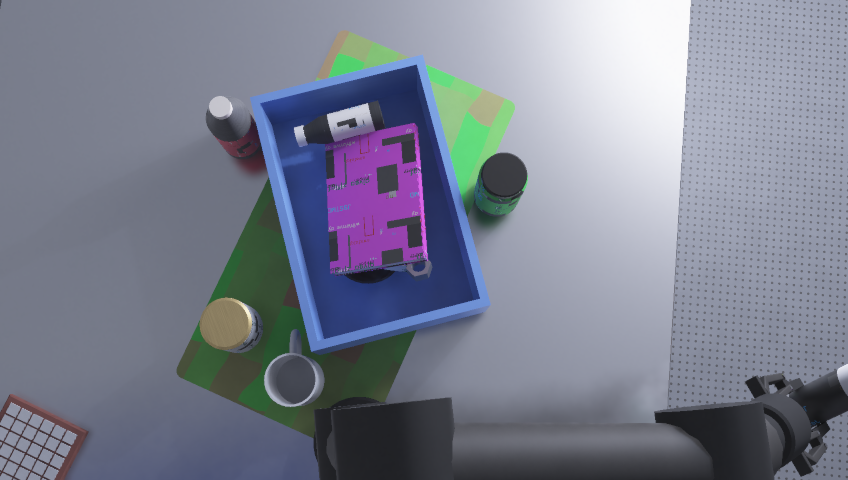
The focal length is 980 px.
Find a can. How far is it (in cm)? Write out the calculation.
Position in the image: (231, 325)
Edges: (220, 348), (242, 303)
Span in pixels = √((242 - 220)² + (348 - 303)²) = 50 px
Real span ≈ 7.0 cm
Depth = focal length · real span / span in pixels = 980 · 7.0 / 50 = 137.2 cm
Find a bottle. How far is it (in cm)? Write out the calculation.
Position in the image: (341, 125)
Edges: (296, 137), (381, 114)
Span in pixels = √((381 - 296)² + (137 - 114)²) = 88 px
Real span ≈ 13.2 cm
Depth = focal length · real span / span in pixels = 980 · 13.2 / 88 = 147.0 cm
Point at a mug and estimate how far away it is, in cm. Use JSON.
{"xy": [294, 376], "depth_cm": 147.2}
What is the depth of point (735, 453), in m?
0.866
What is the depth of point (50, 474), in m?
1.436
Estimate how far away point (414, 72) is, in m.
1.463
